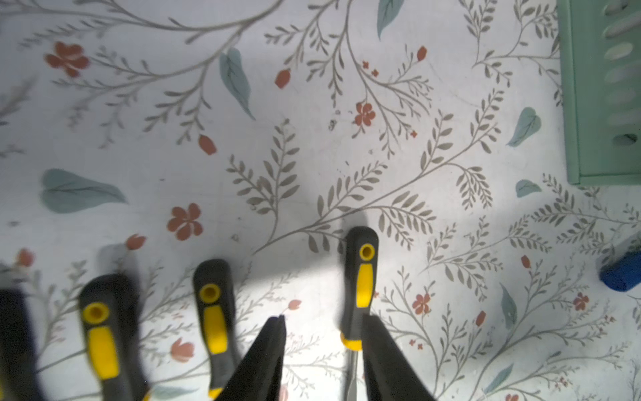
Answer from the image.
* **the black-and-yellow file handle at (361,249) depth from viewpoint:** 11 centimeters
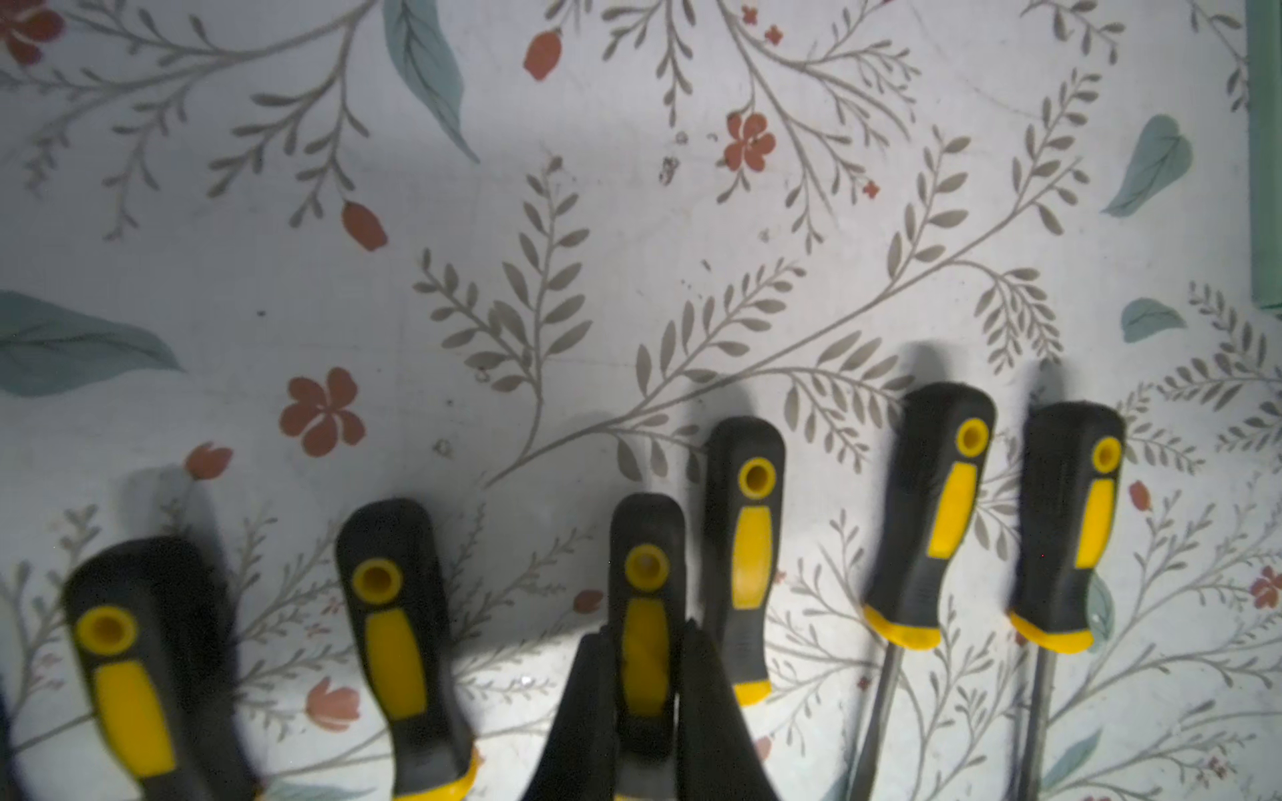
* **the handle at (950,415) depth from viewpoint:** 10 centimeters
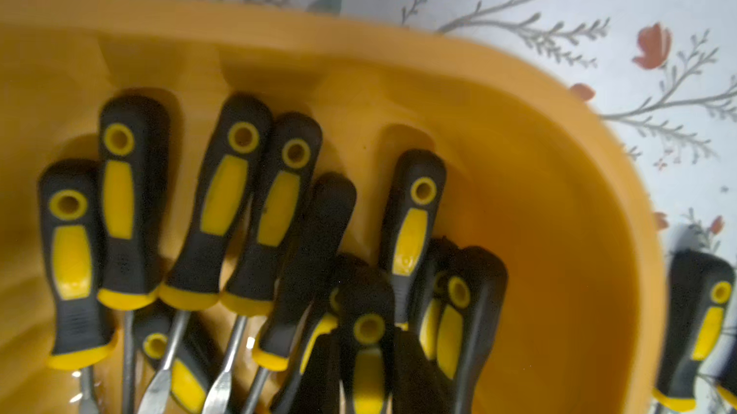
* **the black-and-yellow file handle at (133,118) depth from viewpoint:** 9 centimeters
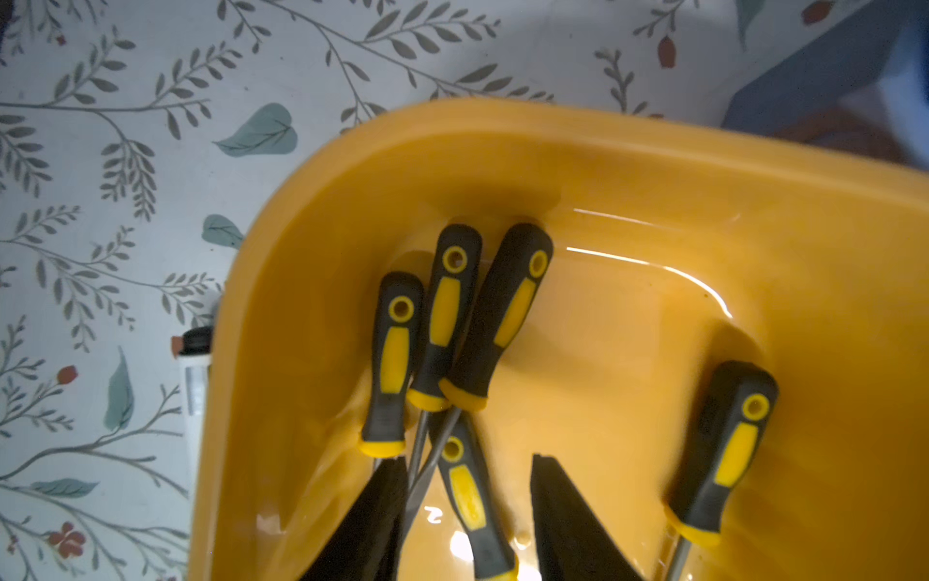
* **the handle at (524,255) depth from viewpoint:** 10 centimeters
